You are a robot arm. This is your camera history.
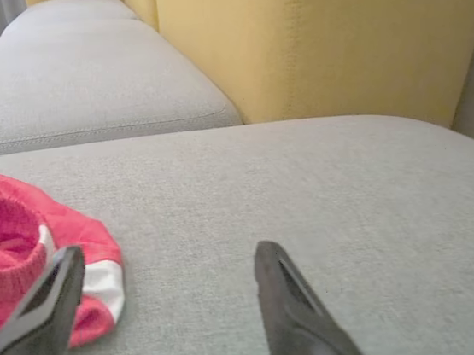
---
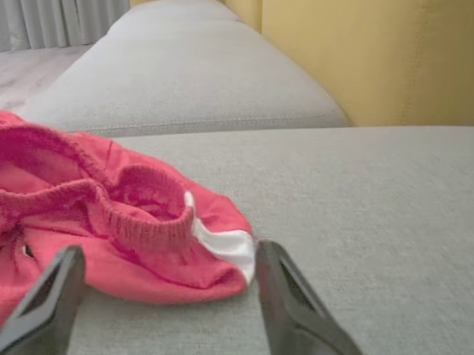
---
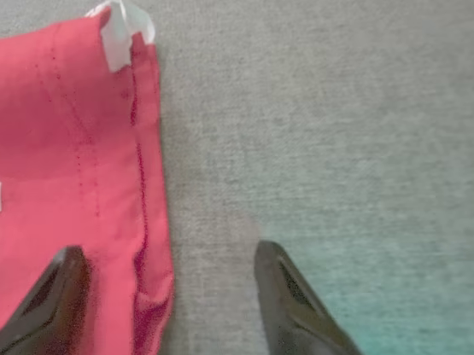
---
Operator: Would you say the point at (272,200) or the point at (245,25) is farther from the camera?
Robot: The point at (245,25).
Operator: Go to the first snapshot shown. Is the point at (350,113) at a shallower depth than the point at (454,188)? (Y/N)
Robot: N.
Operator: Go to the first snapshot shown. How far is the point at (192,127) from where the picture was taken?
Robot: 0.658 m.
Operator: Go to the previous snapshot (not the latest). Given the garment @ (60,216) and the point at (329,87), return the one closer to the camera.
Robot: The garment @ (60,216).
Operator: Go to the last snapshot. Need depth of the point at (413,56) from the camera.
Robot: 0.163 m.
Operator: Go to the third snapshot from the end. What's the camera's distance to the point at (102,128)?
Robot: 0.609 m.
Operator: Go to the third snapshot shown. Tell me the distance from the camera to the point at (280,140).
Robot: 0.137 m.
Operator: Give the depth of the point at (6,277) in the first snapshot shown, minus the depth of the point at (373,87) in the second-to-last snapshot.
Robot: -0.517 m.
